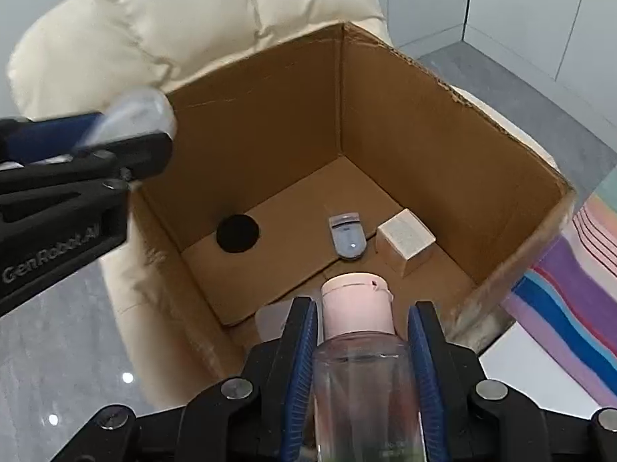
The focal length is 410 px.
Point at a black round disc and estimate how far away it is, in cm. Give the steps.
Pixel: (236, 233)
Opposite edges: (217, 243), (257, 223)
Size in the image = √((257 - 217)² + (243 - 223)²) = 45 px
Physical size ≈ 5.6 cm
Depth = focal length · physical size / size in the image = 410 · 5.6 / 45 = 51.0 cm
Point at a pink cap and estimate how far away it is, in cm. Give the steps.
Pixel: (357, 307)
Opposite edges: (322, 307), (392, 302)
Size in the image = √((392 - 322)² + (307 - 302)²) = 70 px
Physical size ≈ 2.0 cm
Depth = focal length · physical size / size in the image = 410 · 2.0 / 70 = 11.7 cm
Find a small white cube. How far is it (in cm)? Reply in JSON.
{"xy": [406, 241], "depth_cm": 43.7}
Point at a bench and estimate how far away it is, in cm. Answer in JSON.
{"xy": [529, 359], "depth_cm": 36.9}
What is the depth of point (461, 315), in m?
0.232
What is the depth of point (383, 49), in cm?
38.1
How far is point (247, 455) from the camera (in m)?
0.063
